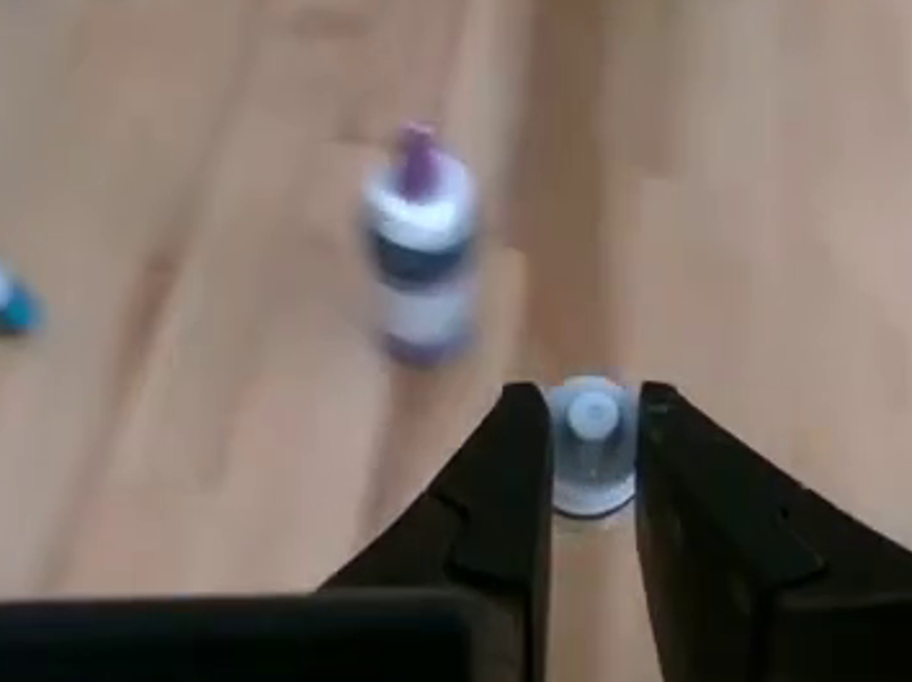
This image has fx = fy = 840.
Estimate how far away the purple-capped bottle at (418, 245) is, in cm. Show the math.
True span ≈ 3.1 cm
Opposite edges: (372, 245), (475, 245)
Span in the image = 475 − 372 = 103 px
Depth = focal length × true span ÷ span in the image = 840 × 3.1 ÷ 103 = 25.3 cm
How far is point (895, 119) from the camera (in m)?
0.390
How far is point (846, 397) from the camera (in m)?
0.321
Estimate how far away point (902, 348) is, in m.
0.333
